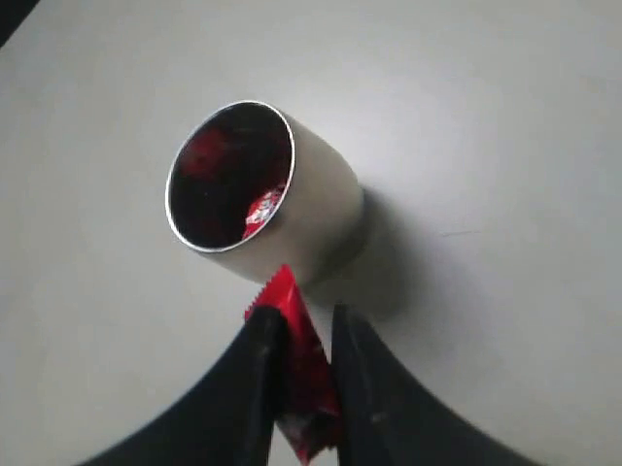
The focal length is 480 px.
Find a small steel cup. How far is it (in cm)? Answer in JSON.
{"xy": [316, 216], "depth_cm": 19.2}
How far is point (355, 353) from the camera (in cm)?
9.1
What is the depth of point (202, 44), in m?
0.366
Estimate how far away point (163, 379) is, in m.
0.272
